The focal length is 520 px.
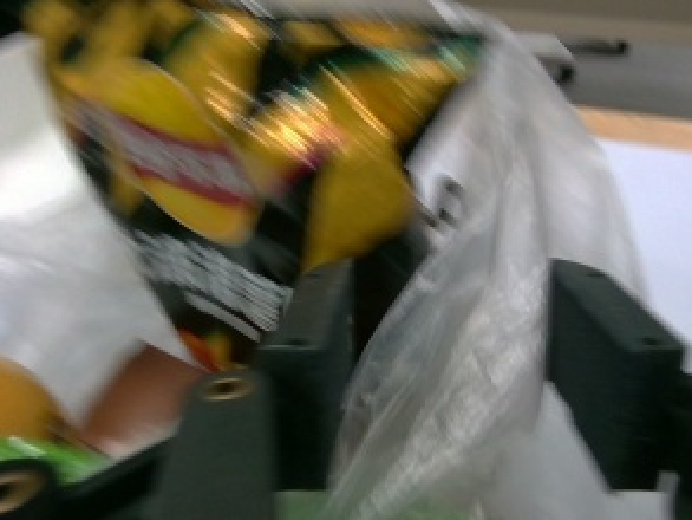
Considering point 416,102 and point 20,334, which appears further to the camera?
point 20,334

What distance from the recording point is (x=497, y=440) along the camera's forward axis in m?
0.09

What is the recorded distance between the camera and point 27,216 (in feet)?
1.43

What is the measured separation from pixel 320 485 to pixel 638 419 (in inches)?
1.88

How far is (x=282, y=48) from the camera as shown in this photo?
0.409 feet

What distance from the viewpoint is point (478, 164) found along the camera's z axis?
104mm

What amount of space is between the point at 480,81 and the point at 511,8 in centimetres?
147.7

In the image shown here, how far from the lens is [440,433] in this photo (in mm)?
92

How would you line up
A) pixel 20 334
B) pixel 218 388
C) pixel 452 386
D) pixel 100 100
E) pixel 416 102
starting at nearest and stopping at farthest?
pixel 218 388 → pixel 452 386 → pixel 416 102 → pixel 100 100 → pixel 20 334

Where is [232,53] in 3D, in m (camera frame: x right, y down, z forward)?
(-0.028, -0.051, 0.132)

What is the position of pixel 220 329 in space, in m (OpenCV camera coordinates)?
(-0.047, 0.027, 0.203)

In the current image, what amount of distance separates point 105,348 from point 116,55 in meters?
0.21

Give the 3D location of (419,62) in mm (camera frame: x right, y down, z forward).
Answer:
(16, -44, 113)

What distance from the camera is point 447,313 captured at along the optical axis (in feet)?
0.34

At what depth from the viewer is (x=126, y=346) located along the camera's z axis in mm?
319

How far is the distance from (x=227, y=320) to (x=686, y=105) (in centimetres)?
188.4

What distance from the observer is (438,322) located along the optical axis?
0.338 ft

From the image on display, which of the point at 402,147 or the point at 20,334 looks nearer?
the point at 402,147

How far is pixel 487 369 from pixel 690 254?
0.974 ft

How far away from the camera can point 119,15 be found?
0.16m

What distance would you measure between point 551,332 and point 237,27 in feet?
0.34

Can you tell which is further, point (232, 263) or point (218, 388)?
point (232, 263)

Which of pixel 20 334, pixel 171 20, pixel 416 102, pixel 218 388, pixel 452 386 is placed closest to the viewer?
pixel 218 388
